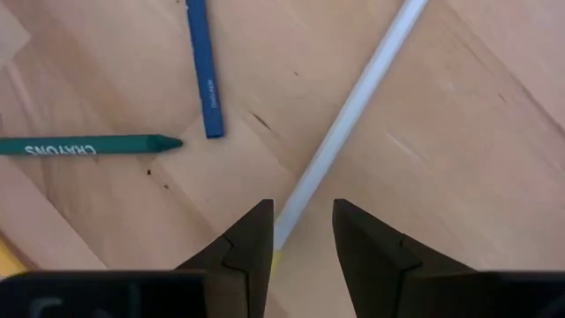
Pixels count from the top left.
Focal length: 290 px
How far does the long pale pencil at <377, 66> sit from the gripper fingertips? Reply in plain English. The gap from the gripper tips to the long pale pencil at <377, 66> is around 63 millimetres.
